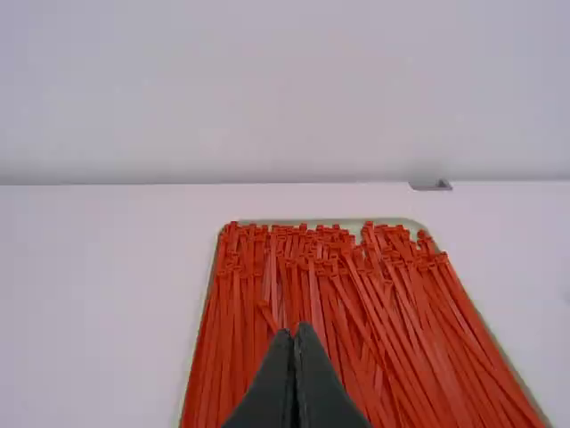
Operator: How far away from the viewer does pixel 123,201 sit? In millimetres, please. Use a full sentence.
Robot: Judging by eye, pixel 123,201 is 498 mm from the camera.
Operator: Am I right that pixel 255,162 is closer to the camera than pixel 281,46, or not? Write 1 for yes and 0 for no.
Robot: 0
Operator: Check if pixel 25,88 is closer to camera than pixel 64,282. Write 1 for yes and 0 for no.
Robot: 0
